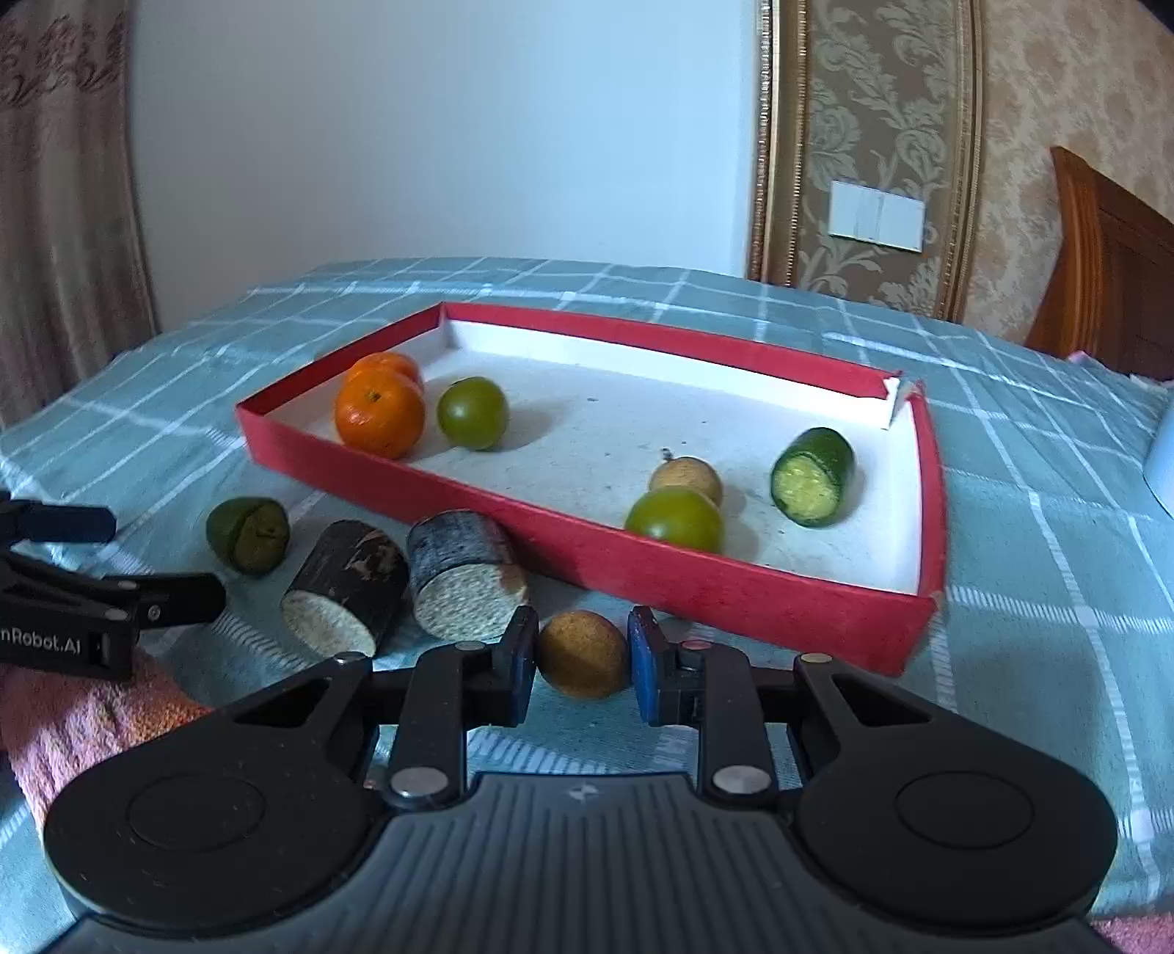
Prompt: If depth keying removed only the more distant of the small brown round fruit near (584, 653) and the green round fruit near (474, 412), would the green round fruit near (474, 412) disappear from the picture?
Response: yes

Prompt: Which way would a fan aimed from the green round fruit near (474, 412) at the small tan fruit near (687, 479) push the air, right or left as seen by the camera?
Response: right

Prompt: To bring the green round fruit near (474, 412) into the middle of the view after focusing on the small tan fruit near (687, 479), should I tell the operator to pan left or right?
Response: left

